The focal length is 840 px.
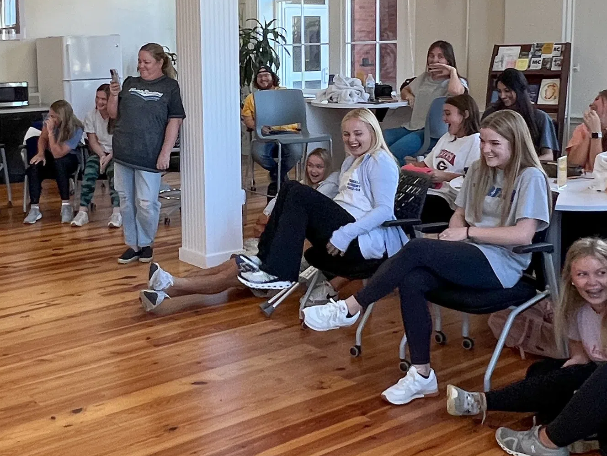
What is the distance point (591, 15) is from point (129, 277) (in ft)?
14.5

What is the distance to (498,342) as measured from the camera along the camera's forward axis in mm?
3664

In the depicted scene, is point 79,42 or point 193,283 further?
point 79,42

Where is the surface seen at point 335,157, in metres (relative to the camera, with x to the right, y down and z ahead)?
(0.30, -0.71, 8.44)

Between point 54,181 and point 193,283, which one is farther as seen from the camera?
point 54,181

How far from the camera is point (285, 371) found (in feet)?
12.2

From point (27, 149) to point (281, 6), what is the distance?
438 centimetres

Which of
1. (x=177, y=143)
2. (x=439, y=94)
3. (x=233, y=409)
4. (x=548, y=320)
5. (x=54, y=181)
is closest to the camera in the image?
(x=233, y=409)

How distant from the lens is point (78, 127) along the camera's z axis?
6883 millimetres

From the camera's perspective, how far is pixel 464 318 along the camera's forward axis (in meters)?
4.31

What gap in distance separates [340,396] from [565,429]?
38.1 inches

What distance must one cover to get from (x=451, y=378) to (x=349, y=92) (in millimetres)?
4760

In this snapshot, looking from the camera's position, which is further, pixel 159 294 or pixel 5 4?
pixel 5 4

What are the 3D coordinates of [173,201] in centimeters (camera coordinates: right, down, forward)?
(-108, -22, 685)

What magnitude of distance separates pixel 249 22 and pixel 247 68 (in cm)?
81

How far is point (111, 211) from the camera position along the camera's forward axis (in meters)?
7.08

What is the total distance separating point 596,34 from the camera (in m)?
7.08

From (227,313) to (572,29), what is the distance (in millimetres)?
4320

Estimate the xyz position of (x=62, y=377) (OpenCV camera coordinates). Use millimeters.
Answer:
(-1043, 642, 3590)

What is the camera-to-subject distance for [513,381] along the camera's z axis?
375cm

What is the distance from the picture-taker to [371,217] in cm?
392

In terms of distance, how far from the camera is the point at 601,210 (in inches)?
148

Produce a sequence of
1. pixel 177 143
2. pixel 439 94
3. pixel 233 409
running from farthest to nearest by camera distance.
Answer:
1. pixel 439 94
2. pixel 177 143
3. pixel 233 409
